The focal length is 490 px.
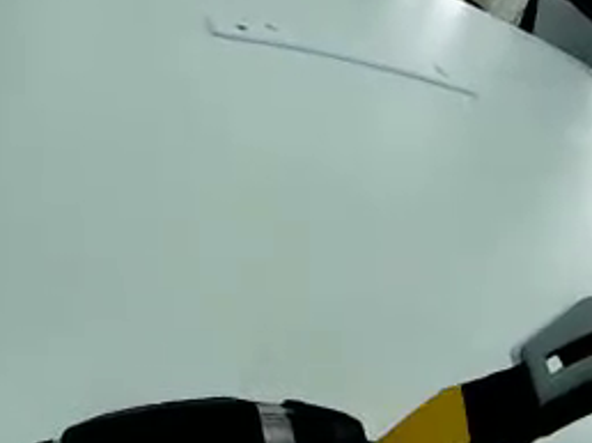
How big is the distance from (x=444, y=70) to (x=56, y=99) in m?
0.452

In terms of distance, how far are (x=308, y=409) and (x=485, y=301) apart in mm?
210

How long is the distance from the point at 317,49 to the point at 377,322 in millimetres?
330

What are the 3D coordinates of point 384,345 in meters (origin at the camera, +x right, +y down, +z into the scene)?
(0.042, 0.056, 0.218)

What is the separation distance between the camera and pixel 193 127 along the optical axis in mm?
300

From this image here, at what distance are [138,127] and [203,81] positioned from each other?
0.087 metres

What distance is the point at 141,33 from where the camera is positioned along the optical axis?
39.0cm

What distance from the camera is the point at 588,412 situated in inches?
4.76

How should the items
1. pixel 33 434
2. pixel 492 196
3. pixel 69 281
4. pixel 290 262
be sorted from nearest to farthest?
pixel 33 434 < pixel 69 281 < pixel 290 262 < pixel 492 196

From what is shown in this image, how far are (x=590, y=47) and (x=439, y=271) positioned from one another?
1392 mm

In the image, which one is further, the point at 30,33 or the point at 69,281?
the point at 30,33

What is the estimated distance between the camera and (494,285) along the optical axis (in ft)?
0.916

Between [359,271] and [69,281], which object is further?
[359,271]

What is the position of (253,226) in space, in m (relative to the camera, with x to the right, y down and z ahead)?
(-0.022, 0.002, 0.249)

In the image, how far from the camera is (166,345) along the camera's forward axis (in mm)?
183

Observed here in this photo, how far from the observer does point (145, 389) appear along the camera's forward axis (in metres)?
0.166

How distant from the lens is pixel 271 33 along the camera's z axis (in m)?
0.466

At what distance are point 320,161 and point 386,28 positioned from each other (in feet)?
1.299

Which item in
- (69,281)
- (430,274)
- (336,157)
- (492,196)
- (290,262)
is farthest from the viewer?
(492,196)

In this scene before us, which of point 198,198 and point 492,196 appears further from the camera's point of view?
point 492,196

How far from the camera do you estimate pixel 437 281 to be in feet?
0.865

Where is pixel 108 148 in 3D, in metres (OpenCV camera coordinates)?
(-0.105, -0.044, 0.261)

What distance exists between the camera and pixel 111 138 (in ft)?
0.879
